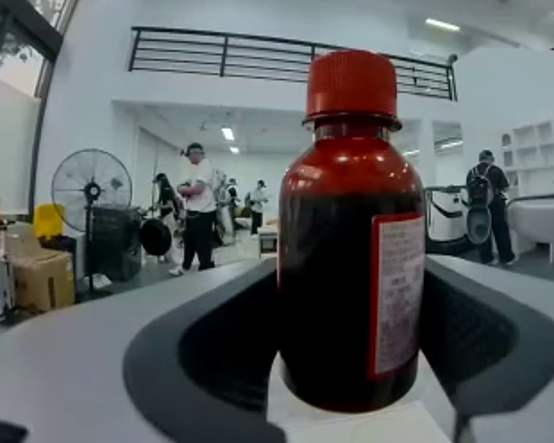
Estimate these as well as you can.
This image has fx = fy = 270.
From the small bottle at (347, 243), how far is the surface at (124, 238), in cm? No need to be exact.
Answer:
It comes to 369 cm.
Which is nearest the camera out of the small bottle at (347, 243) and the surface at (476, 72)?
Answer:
That's the small bottle at (347, 243).
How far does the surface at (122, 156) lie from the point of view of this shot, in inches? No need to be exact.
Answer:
Maybe 167 in.
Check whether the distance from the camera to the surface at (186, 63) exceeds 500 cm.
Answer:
No
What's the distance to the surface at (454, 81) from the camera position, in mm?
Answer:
Depth: 4113 mm.
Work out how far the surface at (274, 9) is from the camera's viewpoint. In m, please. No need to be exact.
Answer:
About 3.80 m from the camera.
